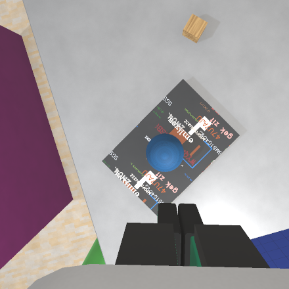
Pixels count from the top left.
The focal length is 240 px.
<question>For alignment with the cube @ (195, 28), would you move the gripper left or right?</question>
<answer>right</answer>
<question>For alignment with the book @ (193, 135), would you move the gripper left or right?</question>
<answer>right</answer>
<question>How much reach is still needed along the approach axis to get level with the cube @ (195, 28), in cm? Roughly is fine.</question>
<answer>26 cm</answer>
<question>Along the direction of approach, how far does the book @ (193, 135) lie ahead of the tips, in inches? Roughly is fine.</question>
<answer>10 in</answer>
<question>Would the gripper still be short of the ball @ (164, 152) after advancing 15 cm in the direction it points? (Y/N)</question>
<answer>Y</answer>
